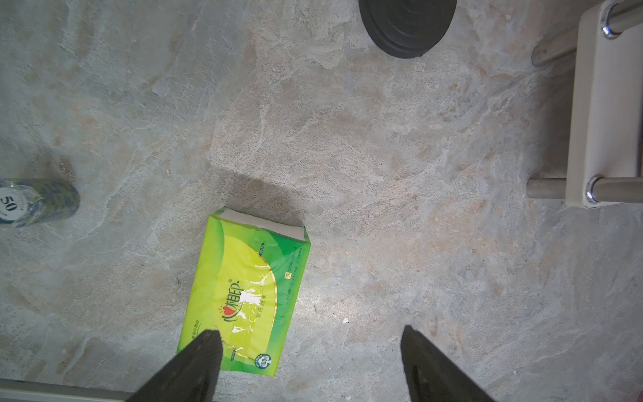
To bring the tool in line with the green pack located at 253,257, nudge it left.
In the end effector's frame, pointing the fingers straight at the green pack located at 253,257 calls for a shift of 2.0 in left and 1.3 in down.
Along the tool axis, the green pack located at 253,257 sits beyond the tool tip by 3.8 in.
